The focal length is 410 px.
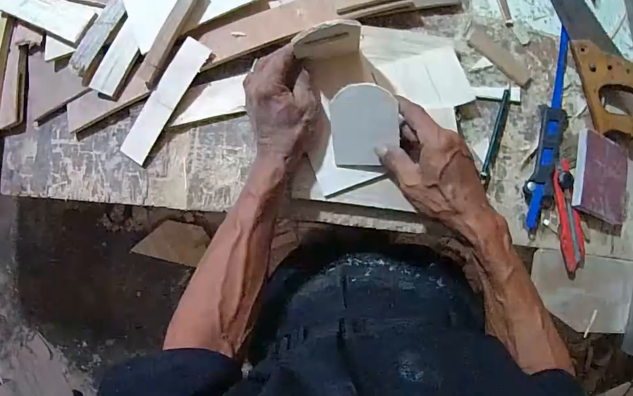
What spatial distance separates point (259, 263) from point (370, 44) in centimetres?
27.8

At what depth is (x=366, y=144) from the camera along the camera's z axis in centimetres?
43.5

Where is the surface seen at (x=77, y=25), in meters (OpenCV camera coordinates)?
(-0.318, -0.244, 0.445)

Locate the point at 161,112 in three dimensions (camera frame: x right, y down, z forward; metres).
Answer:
(-0.184, -0.106, 0.456)

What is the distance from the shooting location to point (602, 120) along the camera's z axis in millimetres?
425

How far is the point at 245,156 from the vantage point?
0.464 m

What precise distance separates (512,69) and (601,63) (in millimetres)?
140

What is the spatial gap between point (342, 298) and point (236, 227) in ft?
0.414

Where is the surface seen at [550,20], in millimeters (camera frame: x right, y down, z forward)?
(324, -259, 458)

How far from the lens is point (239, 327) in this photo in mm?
345

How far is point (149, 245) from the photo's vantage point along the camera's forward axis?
53.88 inches

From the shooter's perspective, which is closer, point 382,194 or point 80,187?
point 382,194

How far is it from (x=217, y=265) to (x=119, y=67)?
0.975 feet

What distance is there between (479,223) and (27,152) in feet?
1.974

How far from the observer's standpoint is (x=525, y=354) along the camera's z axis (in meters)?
0.310

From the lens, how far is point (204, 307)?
0.339 metres

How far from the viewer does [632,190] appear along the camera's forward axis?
44.0 centimetres

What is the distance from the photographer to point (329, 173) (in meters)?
0.436

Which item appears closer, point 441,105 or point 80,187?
point 441,105

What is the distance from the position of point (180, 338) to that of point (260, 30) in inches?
13.63
